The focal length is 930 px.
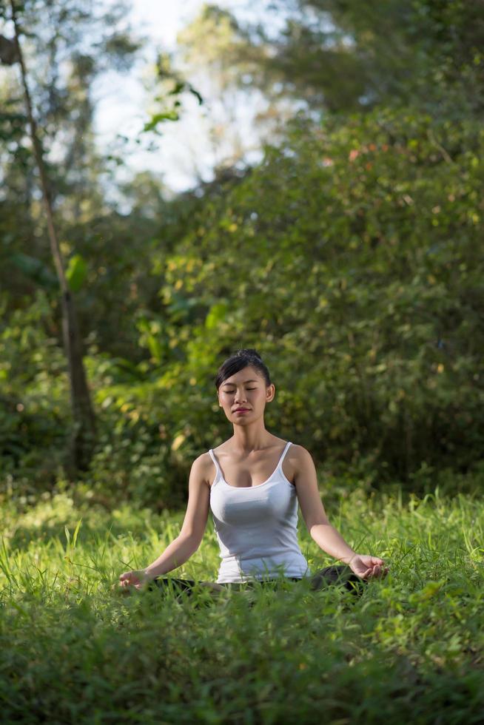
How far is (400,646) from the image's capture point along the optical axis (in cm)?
314

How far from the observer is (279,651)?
2945mm

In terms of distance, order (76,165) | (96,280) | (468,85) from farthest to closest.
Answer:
(76,165)
(96,280)
(468,85)

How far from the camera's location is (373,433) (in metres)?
8.29

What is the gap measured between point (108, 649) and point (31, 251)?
12.8m

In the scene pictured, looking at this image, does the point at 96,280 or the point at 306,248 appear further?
the point at 96,280

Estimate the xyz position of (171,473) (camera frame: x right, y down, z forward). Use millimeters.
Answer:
(-656, 1034, 8617)

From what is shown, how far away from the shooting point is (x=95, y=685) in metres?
2.89

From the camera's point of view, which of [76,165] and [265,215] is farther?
[76,165]

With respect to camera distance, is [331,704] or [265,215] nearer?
[331,704]

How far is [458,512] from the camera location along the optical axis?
5.67 metres

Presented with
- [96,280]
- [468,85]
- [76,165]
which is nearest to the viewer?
[468,85]

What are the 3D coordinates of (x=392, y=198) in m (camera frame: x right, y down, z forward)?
(1.29, -1.41, 7.97)

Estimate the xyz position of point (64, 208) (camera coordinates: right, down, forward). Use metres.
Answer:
(-5.03, -4.38, 26.36)

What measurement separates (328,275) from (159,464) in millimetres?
2386

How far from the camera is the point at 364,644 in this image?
3156mm

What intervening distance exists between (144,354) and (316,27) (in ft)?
41.0

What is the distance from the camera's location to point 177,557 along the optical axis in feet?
12.7

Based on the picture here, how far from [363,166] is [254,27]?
19.2 m

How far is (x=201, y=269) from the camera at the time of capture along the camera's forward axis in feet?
29.0

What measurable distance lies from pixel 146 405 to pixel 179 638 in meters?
5.63

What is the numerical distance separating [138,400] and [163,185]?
92.3 ft

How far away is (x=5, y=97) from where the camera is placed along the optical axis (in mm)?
17219
